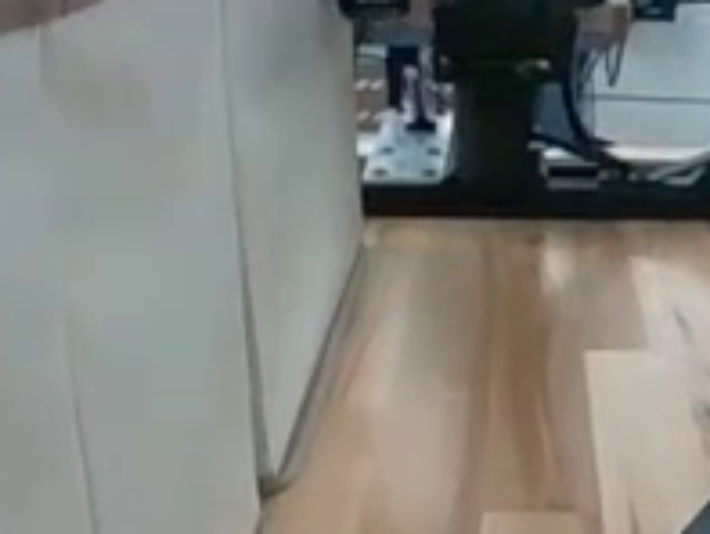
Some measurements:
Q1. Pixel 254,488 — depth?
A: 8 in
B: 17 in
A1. B

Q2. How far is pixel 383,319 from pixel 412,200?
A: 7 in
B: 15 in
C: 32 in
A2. A

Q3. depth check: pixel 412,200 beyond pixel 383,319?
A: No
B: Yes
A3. B

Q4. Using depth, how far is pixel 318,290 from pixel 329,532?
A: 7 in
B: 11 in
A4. A

